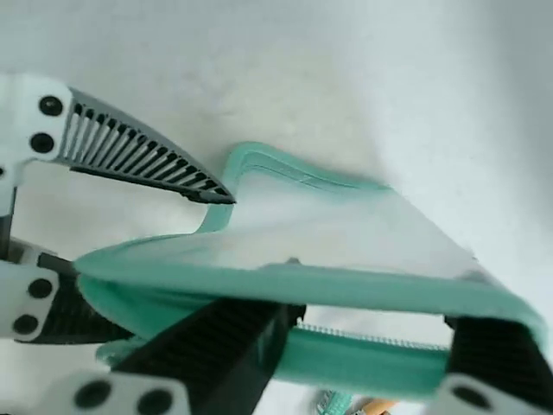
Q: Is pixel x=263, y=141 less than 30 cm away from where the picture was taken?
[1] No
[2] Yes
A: 2
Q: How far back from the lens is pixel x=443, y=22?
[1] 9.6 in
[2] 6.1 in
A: 1
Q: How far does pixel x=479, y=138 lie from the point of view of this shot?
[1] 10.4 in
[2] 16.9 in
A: 1
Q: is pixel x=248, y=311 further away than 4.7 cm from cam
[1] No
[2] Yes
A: 2
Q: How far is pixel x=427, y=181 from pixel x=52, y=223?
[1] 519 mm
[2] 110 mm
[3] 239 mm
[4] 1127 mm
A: 3
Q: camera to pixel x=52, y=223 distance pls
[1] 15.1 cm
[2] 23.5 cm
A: 2
